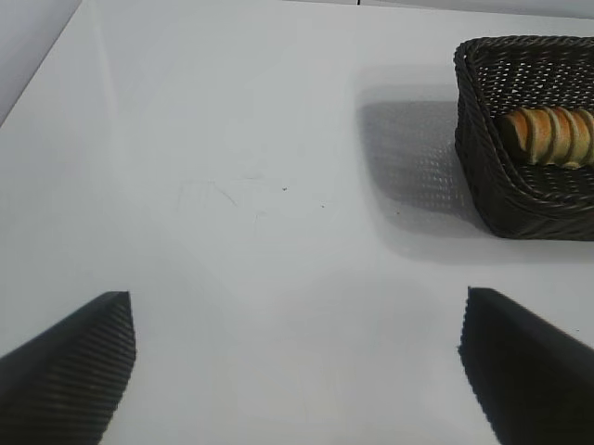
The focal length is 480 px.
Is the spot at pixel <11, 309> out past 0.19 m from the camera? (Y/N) Y
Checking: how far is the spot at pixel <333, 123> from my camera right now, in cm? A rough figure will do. 55 cm
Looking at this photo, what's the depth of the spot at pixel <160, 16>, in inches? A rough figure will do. 26 in
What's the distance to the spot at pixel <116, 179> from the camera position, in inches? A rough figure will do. 19 in
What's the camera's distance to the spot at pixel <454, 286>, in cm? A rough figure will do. 43 cm
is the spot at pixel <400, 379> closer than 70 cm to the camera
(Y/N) Y
